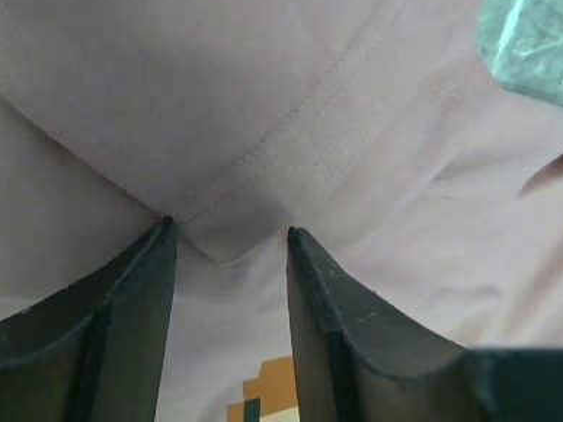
> gripper has to go left to reach the t-shirt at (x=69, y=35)?
Yes
> How much approach distance remains between the fingertips and the t-shirt?
That'd be 1.9 cm.
